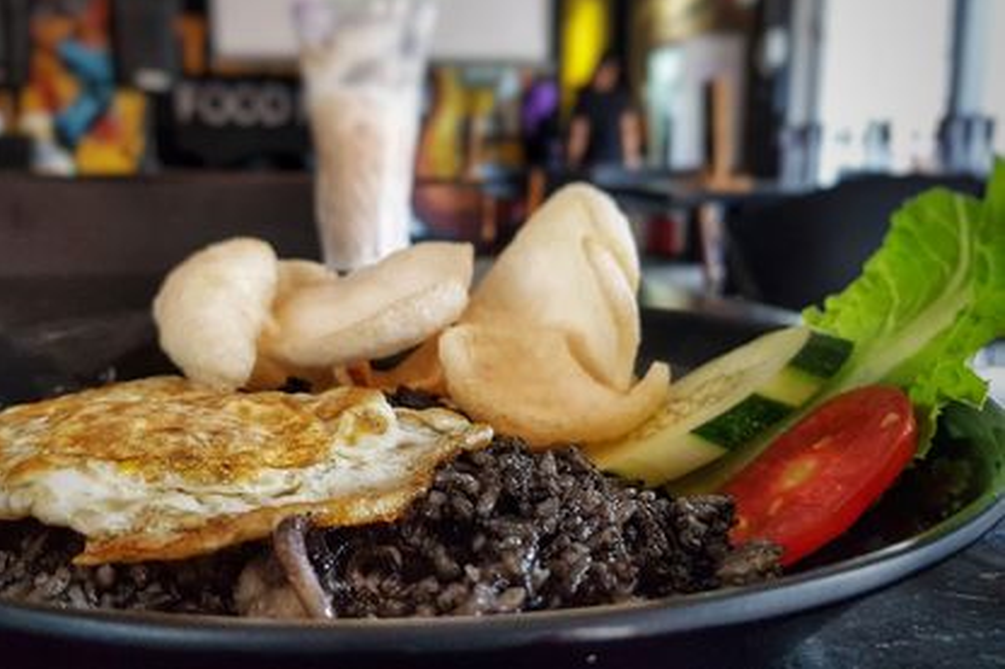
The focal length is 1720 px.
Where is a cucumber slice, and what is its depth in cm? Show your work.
Position in the image: (725, 404)
Opposite edges: (605, 469), (846, 341)
Size in the image = sqrt((846 - 605)^2 + (469 - 341)^2) = 273 px
Real size: about 6.0 cm
Depth = focal length * real size / size in the image = 1720 * 6.0 / 273 = 37.8 cm
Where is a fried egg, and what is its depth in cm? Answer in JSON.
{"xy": [182, 464], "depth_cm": 33.0}
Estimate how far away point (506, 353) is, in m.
0.40
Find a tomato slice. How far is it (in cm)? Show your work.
Position in the image: (825, 472)
Opposite edges: (735, 542), (909, 404)
Size in the image = sqrt((909 - 735)^2 + (542 - 404)^2) = 222 px
Real size: about 4.5 cm
Depth = focal length * real size / size in the image = 1720 * 4.5 / 222 = 34.9 cm
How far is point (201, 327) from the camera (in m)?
0.42
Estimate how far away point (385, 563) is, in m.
0.31
